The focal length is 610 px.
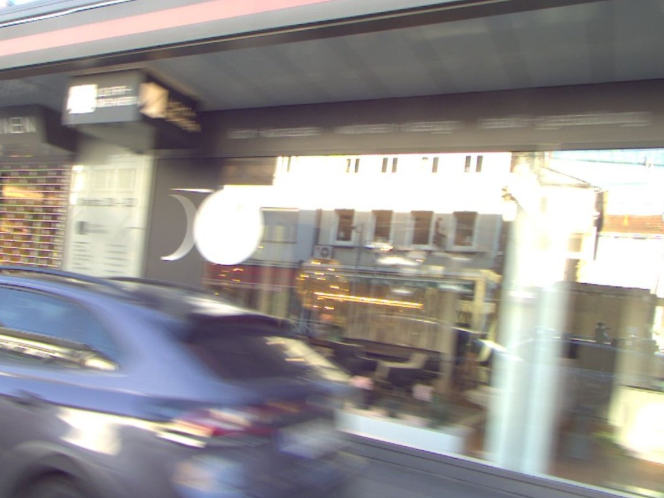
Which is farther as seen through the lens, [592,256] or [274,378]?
[592,256]

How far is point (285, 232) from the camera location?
13.1m

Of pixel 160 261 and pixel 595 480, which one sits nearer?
pixel 595 480

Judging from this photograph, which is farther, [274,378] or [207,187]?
[207,187]

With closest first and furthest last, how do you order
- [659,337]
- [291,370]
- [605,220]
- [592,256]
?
[291,370] < [605,220] < [659,337] < [592,256]

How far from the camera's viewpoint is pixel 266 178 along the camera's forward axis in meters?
8.52

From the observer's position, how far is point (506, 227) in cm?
1065

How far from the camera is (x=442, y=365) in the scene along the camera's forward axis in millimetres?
11820

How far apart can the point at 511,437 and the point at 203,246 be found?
384cm

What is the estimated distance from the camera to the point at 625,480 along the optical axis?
5.60 meters

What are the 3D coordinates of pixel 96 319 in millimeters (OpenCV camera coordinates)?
(-1106, 315, 2755)

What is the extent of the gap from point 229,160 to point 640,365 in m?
7.36

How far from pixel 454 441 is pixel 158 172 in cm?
451

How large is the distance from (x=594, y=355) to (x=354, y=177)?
6.51 m

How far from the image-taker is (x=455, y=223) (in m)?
10.7

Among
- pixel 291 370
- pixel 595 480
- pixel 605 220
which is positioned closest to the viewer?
pixel 291 370

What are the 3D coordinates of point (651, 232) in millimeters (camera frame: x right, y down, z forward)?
(4623, -191, 9851)

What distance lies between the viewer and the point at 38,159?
8.71 m

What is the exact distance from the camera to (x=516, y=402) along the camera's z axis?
5736 mm

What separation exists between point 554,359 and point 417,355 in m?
4.85

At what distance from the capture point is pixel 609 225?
966cm

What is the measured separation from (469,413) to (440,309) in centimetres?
292

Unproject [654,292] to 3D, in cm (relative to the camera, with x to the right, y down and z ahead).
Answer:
(502, 71, 1047)
